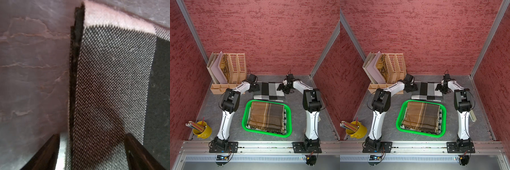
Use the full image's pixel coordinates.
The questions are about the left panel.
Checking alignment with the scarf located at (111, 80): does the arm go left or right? Right.
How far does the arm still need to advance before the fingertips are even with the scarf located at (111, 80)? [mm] It's 19 mm.
